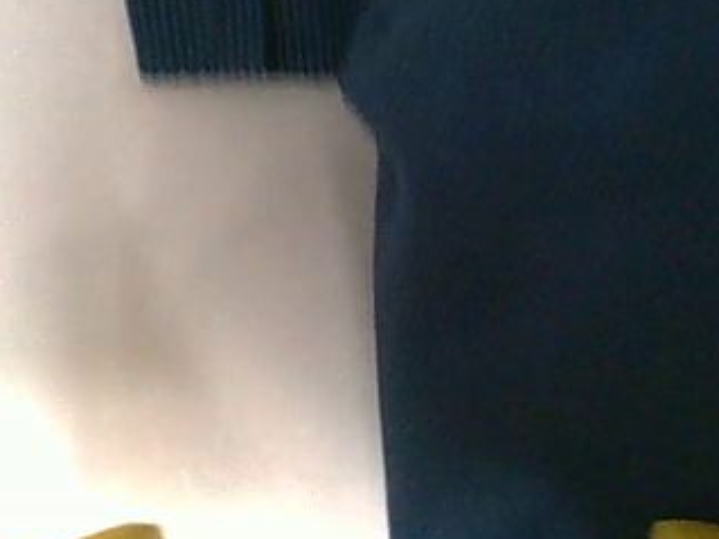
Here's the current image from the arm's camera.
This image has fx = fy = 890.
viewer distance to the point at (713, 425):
3.7 inches
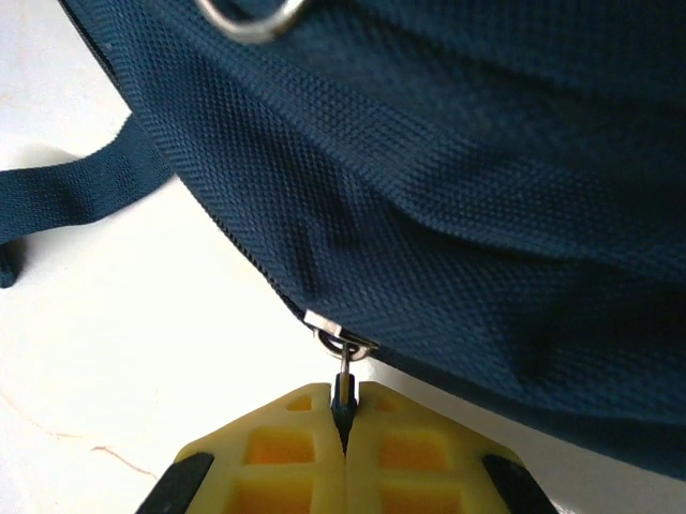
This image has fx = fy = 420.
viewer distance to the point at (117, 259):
5.7 inches
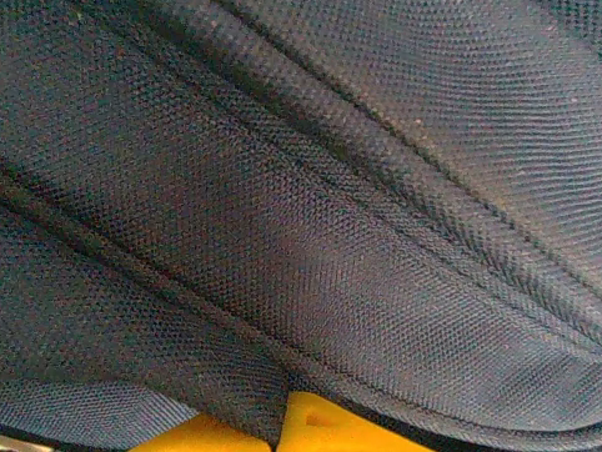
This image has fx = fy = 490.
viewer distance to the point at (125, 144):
2.6 inches
